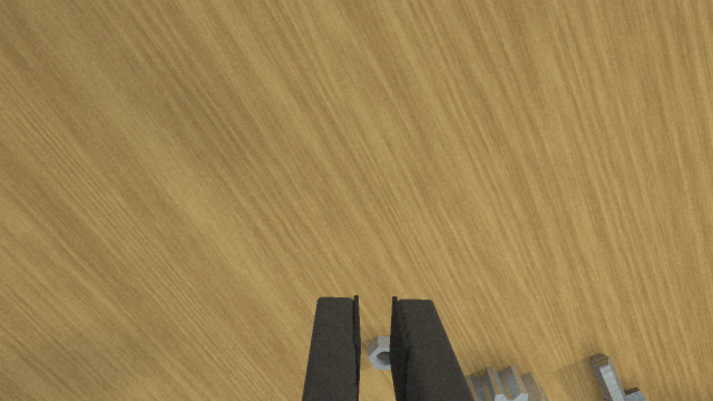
my fingertips and the hex key at pixel (612, 381): how far apart, in mm? Write numbers in words. Answer: One hundred thirty-two millimetres.
to reach the nut at pixel (377, 357) the gripper should move how much each direction in its frame
Give it in mm. Write numbers in words. Answer: Right: five millimetres, then down: forty-four millimetres, then forward: fifty-three millimetres.
What about pixel (241, 140), within 200 millimetres of the jaw tips? Answer: Yes.
What's the left-right separation from the fingertips to pixel (686, 348), in mm? Write numbers in words. Answer: Right: one hundred forty-four millimetres.
How far off is pixel (506, 225) from the hand's fingertips, in mm? Write numbers in words. Answer: Seventy-one millimetres.
Pixel (686, 348): still ahead of the fingertips after they advance 100 millimetres in the direction they face? Answer: No.
